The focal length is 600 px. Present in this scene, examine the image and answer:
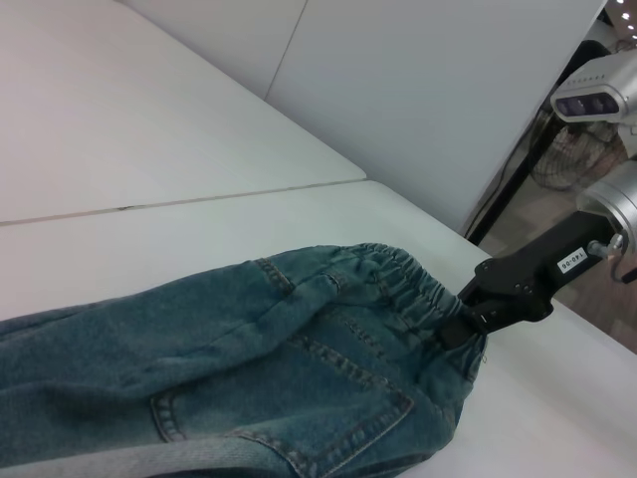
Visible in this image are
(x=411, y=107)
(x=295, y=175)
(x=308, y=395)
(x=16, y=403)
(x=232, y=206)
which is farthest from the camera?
(x=411, y=107)

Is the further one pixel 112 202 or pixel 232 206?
pixel 232 206

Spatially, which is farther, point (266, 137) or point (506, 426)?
point (266, 137)

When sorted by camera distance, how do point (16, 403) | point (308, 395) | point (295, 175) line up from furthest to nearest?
point (295, 175), point (308, 395), point (16, 403)

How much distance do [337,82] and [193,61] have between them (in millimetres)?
248

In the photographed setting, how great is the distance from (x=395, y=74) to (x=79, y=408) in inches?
27.81

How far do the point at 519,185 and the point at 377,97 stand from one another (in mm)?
987

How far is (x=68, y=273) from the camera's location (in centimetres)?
39.4

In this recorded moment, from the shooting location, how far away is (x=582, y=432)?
0.52 meters

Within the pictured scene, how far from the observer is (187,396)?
0.34 metres

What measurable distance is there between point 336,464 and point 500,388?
24.0cm

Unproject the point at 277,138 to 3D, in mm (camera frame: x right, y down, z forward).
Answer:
(-48, -143, 839)

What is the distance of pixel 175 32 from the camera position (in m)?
1.04

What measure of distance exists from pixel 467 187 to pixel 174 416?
0.64 metres

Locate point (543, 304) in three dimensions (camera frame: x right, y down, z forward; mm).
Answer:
(175, 47, 461)

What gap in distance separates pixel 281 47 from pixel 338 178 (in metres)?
0.28

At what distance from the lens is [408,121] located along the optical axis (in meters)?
0.88

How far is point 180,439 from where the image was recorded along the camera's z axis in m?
0.31

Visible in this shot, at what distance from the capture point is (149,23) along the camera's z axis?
3.513ft

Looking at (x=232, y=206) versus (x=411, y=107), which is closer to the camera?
(x=232, y=206)

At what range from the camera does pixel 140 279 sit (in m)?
0.42

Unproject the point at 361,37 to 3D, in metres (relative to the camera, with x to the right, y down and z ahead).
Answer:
(0.073, -0.300, 0.892)

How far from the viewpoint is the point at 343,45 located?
907mm
